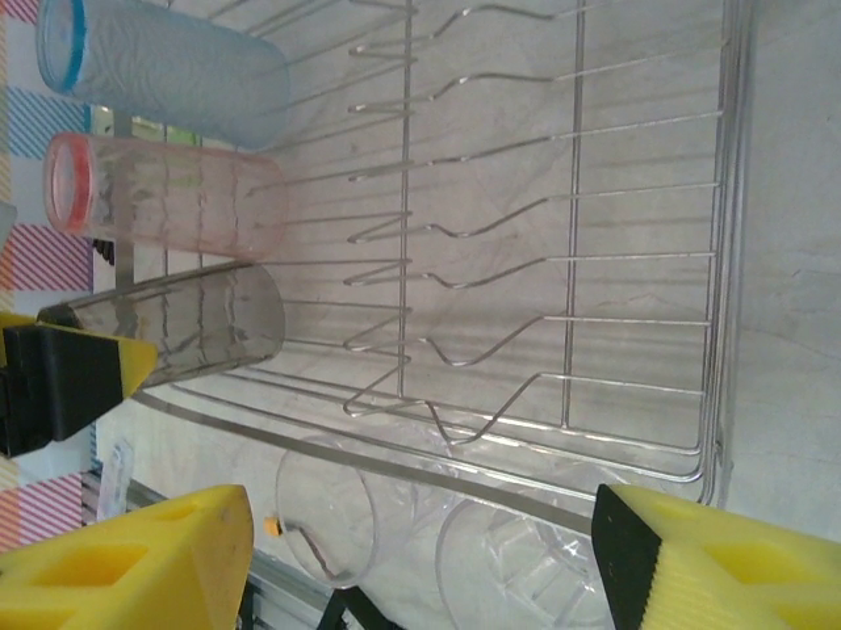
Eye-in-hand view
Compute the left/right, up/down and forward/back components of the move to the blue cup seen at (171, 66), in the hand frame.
Left: 156 millimetres, up: 72 millimetres, forward: 289 millimetres
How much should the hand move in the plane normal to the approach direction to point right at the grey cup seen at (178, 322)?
Left: 164 millimetres, down: 86 millimetres
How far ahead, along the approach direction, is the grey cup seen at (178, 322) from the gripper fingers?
246 millimetres
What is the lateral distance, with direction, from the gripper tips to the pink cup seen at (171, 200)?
Left: 161 millimetres
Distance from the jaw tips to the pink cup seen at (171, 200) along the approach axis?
265 millimetres
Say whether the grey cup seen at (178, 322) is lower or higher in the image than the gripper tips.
Higher
